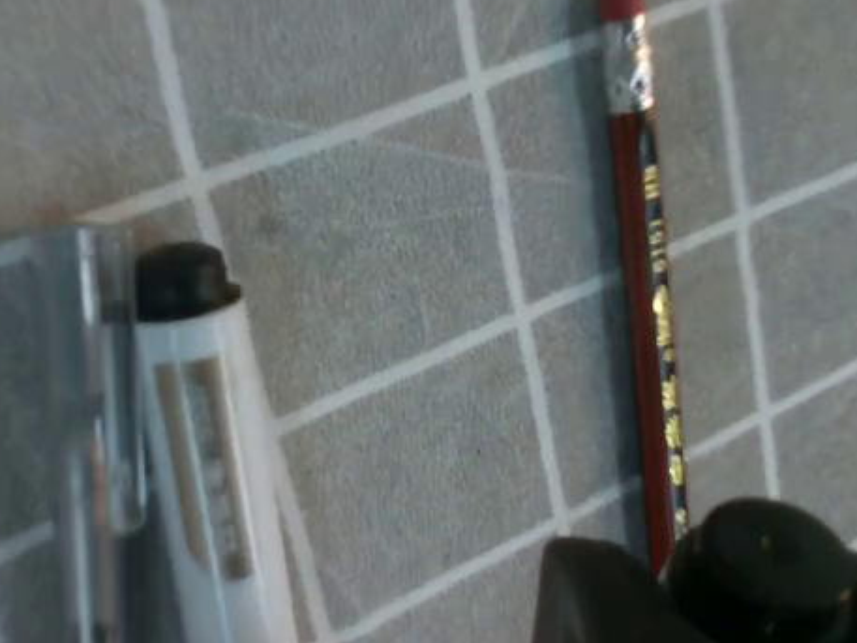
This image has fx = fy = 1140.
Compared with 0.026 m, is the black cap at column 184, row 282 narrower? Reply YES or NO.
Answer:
YES
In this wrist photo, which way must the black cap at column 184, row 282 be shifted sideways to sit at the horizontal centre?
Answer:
right
